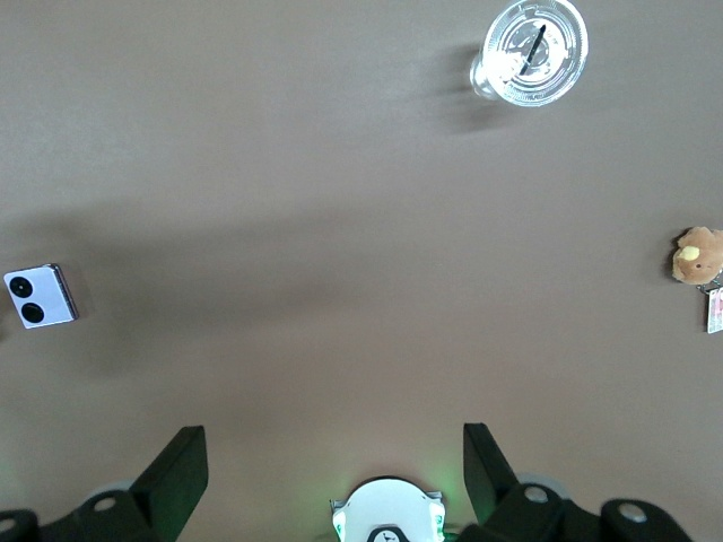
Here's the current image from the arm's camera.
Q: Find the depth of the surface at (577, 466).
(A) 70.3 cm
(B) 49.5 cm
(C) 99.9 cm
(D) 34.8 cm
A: A
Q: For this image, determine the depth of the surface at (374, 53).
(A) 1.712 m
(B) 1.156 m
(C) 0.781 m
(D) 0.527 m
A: D
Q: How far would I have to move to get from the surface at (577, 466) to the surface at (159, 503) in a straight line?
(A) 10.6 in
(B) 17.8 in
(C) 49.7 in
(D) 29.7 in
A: D
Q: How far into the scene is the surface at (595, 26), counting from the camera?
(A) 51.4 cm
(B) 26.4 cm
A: A
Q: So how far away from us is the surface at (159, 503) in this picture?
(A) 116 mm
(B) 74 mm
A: A
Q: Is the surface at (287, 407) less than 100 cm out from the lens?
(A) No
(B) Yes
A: B
